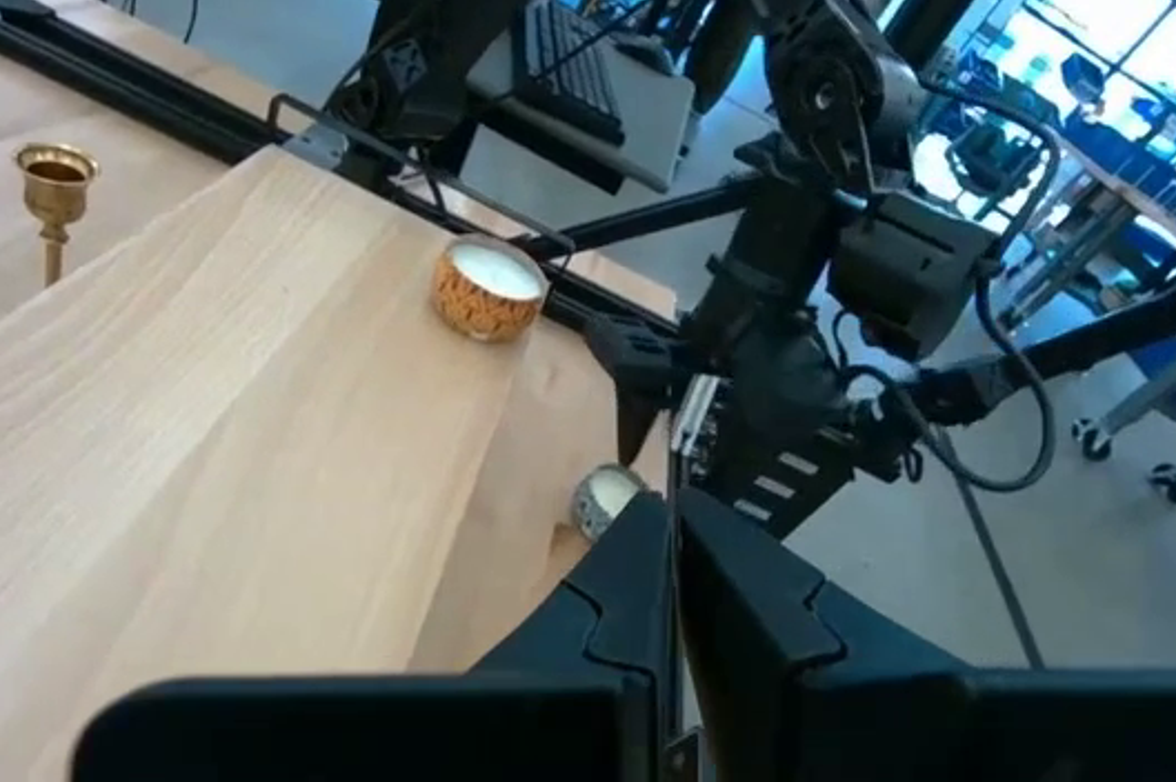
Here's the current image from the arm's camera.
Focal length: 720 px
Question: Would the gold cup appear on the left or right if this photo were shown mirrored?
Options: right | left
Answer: right

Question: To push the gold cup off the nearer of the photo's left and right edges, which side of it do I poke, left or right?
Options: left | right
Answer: right

